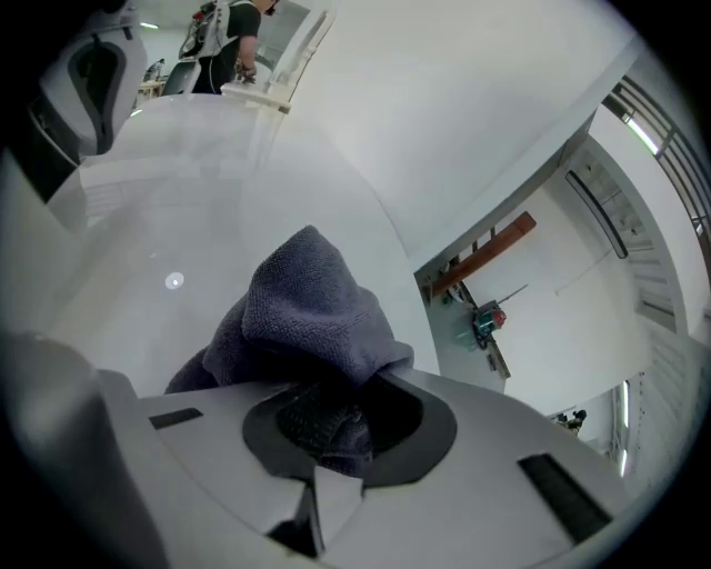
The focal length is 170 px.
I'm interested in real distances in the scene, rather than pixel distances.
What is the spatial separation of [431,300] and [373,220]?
1.886 m

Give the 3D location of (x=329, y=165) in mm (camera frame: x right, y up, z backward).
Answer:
(-57, 247, -313)

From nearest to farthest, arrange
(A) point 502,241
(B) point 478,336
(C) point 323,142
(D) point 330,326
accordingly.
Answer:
(D) point 330,326 < (C) point 323,142 < (A) point 502,241 < (B) point 478,336

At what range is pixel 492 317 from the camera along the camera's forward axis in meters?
2.106

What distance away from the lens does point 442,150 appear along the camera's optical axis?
23.7 centimetres

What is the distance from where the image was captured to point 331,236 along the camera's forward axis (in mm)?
186

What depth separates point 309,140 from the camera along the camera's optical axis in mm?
359

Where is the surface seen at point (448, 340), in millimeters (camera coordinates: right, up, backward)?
(1128, -728, -1839)

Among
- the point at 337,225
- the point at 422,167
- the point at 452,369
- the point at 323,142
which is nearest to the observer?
the point at 337,225

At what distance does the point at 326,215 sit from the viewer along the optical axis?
0.204 meters

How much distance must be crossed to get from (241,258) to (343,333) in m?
0.098

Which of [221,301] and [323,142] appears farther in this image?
[323,142]

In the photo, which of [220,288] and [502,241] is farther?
[502,241]

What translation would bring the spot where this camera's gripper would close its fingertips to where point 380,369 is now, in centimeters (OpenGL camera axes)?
(2.1, 0.3, 1.8)

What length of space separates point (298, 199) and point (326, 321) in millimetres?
173

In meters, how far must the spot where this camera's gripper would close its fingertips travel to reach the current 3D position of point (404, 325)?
0.090

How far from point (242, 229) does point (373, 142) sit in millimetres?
399

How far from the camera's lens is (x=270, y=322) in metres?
0.075

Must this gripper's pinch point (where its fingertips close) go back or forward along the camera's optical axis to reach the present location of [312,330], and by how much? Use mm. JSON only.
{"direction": "back", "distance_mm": 29}

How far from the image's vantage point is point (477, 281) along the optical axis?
241.8 centimetres

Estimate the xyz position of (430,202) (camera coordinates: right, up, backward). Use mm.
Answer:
(134, 142, -272)

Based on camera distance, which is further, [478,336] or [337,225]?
[478,336]

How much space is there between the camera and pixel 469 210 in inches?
9.98

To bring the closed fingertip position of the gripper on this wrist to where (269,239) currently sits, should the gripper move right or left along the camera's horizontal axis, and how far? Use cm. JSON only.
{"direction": "left", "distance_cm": 7.0}

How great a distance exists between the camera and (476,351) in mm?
1957

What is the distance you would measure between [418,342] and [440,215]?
218 millimetres

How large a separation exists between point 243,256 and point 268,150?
0.793ft
